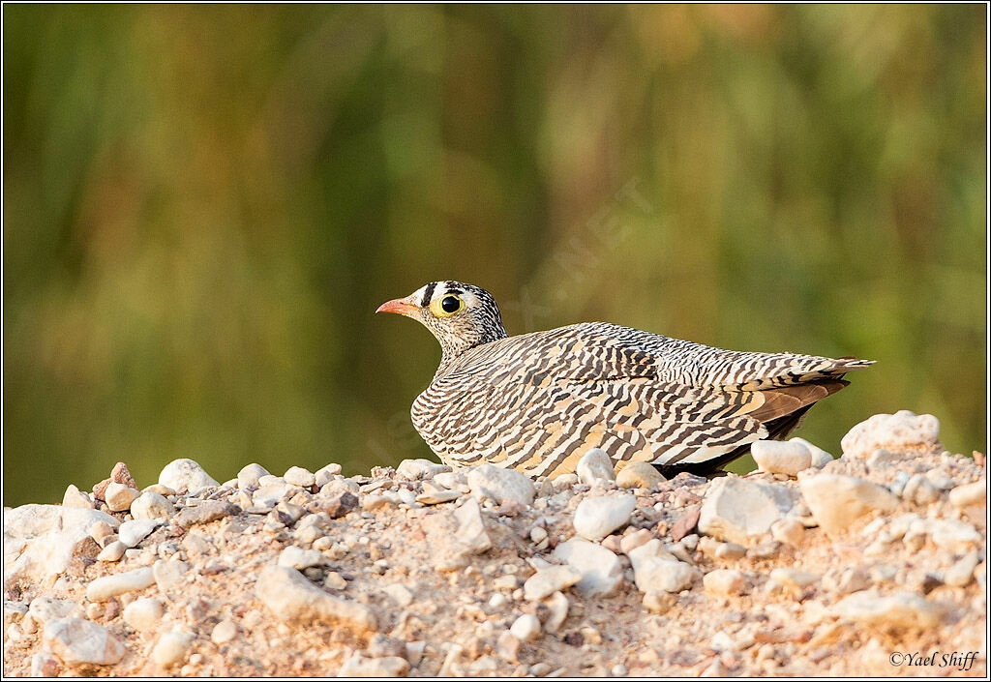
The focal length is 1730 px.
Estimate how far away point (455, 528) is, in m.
0.67
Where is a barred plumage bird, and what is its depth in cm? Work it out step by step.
Location: (597, 393)
Endpoints: (435, 376), (839, 389)
Size in the image = √((839 - 435)² + (389 - 376)²) = 404 px
Physical size ≈ 20.5 cm
Depth = focal length × physical size / size in the image = 1730 × 20.5 / 404 = 87.8 cm
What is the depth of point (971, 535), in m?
0.62
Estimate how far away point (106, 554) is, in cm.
69.4
